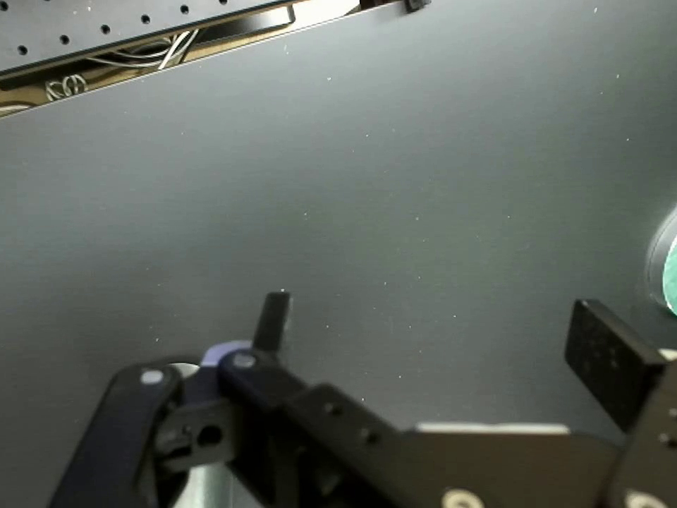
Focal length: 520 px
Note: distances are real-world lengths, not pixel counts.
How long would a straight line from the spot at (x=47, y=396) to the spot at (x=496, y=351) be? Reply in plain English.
About 17.5 inches.
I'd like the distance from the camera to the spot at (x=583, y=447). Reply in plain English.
Somewhere near 3.6 inches.
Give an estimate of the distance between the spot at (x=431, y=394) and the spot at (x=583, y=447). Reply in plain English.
approx 19.2 inches
